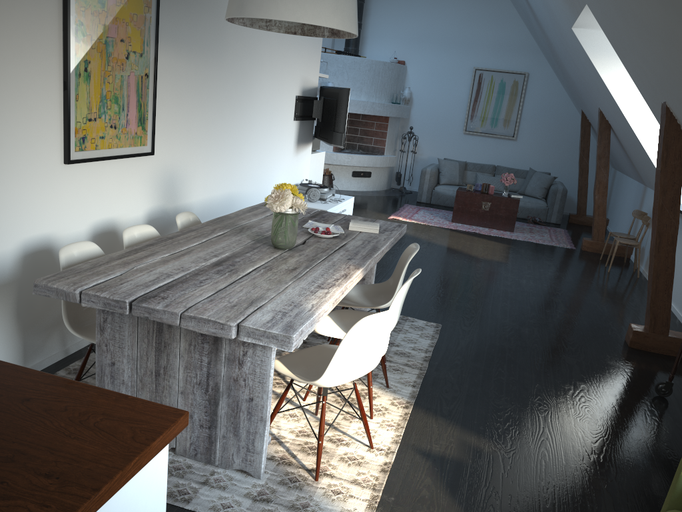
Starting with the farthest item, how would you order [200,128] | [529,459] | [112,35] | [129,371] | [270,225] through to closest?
[200,128], [270,225], [112,35], [529,459], [129,371]

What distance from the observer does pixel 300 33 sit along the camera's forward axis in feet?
11.2

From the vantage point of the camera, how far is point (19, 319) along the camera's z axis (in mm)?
3066

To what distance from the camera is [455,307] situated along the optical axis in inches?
201

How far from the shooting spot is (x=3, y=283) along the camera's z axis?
2.92m

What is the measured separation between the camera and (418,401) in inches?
135

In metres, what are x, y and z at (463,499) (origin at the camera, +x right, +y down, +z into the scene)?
(0.54, 1.07, 2.61)

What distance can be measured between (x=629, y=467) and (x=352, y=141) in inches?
349

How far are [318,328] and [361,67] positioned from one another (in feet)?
26.1

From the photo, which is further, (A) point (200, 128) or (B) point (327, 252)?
(A) point (200, 128)

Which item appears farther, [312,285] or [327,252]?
[327,252]

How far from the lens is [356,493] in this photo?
2.55m

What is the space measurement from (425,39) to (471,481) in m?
9.65

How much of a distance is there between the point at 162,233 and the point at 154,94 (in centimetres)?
98

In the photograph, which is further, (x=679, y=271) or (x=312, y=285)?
(x=679, y=271)

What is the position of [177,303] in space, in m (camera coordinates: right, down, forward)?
(-0.65, 0.19, 2.35)

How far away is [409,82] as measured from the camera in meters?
11.2

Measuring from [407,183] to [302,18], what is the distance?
8.97 m

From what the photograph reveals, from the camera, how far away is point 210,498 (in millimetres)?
2422

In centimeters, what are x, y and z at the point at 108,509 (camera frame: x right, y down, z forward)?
(-45, 49, 113)

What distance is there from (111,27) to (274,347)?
86.9 inches

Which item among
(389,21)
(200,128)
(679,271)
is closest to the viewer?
(200,128)

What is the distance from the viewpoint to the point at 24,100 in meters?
2.84
